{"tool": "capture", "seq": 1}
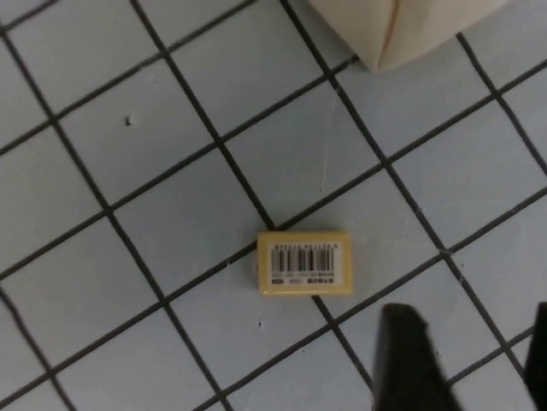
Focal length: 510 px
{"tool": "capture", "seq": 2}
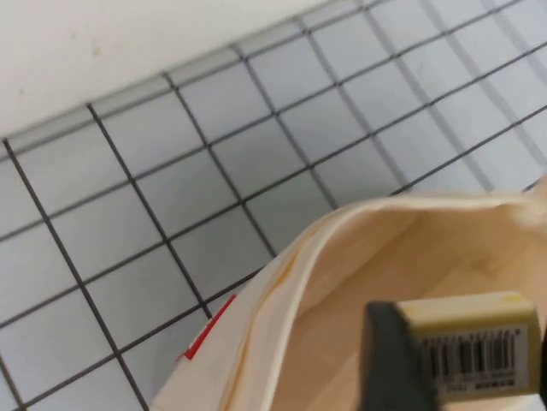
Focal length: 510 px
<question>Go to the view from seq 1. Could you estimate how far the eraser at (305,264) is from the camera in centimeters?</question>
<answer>Estimated at 19.0 centimeters.</answer>
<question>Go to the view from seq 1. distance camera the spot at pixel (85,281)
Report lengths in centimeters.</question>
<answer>Estimated at 20.1 centimeters.</answer>
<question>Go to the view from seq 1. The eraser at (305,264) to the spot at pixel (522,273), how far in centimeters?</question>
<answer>Around 8.5 centimeters, point to point.</answer>
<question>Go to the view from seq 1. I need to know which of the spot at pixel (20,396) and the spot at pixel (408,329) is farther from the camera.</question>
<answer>Farther: the spot at pixel (20,396)</answer>
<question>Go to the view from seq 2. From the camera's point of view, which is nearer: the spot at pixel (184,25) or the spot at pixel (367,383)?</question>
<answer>That's the spot at pixel (367,383).</answer>
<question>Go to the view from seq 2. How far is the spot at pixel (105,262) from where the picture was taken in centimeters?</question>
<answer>The camera is 28.4 centimeters from the spot at pixel (105,262).</answer>
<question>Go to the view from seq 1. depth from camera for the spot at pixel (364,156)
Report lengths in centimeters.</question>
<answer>Depth: 20.3 centimeters.</answer>
